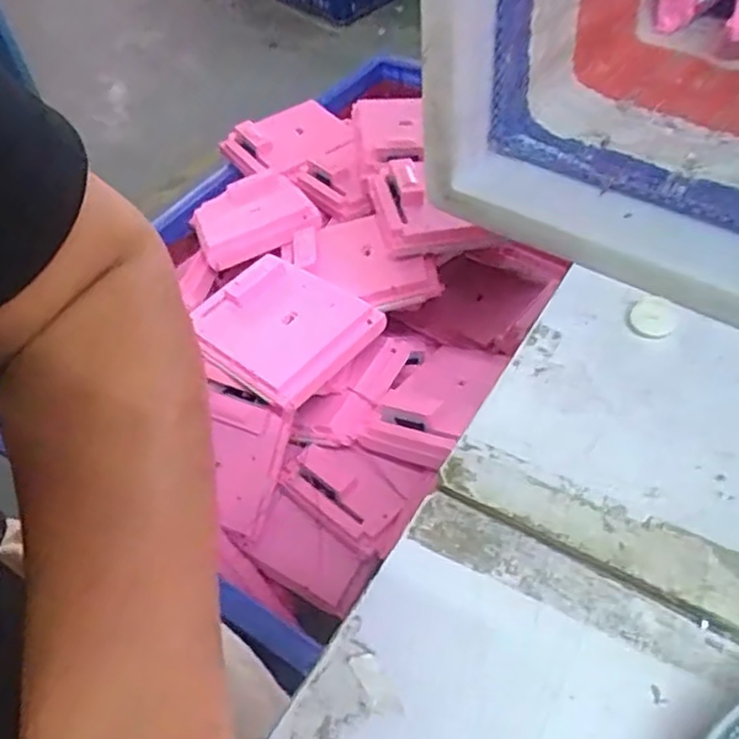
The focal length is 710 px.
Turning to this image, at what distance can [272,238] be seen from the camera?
788 millimetres

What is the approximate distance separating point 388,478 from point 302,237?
0.282m

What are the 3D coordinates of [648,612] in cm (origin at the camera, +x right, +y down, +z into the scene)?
(11.2, 9.7, 28.6)

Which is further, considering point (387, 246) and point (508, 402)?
point (387, 246)

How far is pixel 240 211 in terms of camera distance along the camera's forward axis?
845 mm

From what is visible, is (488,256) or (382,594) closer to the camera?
(382,594)

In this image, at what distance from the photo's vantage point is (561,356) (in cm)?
36.8

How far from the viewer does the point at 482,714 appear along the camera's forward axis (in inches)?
10.53

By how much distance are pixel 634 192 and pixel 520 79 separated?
99 millimetres

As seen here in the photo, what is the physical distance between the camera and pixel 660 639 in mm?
279

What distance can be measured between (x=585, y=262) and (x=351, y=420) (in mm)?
326

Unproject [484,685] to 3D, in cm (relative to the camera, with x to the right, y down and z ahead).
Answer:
(4.4, 12.1, 27.4)

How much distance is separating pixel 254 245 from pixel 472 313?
251 mm

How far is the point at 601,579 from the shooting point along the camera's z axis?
0.971 feet

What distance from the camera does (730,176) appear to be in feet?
1.380

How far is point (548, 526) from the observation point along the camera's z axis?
0.308 metres

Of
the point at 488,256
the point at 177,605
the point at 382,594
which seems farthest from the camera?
the point at 488,256

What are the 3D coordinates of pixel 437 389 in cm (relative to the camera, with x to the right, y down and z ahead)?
(6.6, 2.0, 68.8)

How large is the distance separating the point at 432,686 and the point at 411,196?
1.724ft

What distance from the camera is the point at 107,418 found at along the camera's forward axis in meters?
0.259

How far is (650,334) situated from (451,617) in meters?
0.181

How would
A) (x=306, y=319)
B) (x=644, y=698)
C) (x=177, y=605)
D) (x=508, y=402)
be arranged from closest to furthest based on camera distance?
(x=177, y=605) < (x=644, y=698) < (x=508, y=402) < (x=306, y=319)
